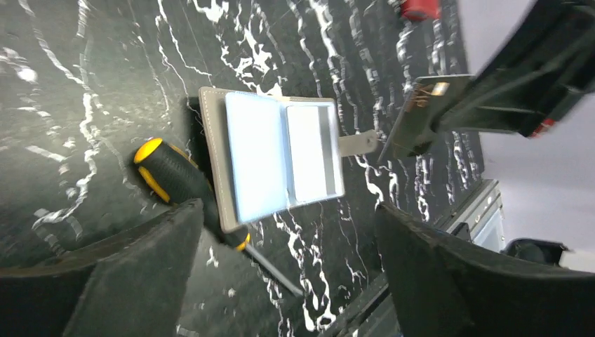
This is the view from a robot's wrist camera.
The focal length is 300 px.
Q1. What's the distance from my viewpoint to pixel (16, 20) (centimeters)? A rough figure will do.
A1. about 17 centimeters

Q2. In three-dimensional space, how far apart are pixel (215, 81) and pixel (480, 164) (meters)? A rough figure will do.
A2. about 0.58 meters

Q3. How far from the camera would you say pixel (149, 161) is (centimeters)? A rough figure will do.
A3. about 18 centimeters

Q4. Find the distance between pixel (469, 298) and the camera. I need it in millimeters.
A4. about 71 millimeters

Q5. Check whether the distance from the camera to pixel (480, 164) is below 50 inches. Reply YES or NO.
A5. YES

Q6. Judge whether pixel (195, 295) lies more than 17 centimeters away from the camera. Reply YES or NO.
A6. YES

